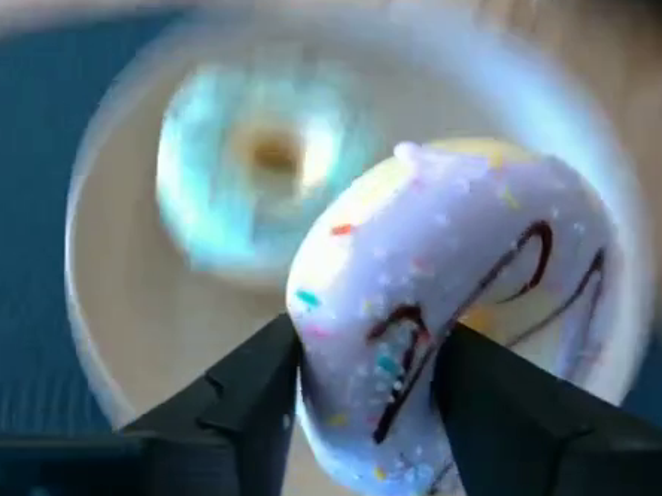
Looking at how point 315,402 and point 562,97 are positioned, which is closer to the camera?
point 315,402

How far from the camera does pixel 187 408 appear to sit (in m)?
0.06

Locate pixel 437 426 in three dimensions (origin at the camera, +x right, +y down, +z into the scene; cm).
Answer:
(2.2, 3.6, 9.7)

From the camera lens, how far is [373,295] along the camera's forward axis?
8.2cm

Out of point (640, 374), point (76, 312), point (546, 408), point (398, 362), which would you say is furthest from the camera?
point (640, 374)

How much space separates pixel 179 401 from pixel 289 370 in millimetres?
23

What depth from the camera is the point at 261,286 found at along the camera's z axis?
182 mm

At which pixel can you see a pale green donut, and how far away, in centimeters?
(240, 172), 16.0 centimeters

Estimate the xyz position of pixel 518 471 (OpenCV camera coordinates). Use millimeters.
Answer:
(27, 32, 69)

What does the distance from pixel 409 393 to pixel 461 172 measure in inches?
1.66

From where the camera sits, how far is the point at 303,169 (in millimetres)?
163

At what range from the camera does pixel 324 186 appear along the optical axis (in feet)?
0.53

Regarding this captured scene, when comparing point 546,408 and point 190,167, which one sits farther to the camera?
point 190,167

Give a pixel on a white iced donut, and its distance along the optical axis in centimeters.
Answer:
(446,283), 8.5 centimeters

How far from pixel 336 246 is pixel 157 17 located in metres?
0.20

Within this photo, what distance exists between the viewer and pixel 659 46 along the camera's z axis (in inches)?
10.66

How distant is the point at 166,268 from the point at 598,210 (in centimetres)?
14.0

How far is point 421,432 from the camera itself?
0.311ft

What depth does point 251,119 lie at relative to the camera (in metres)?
0.17
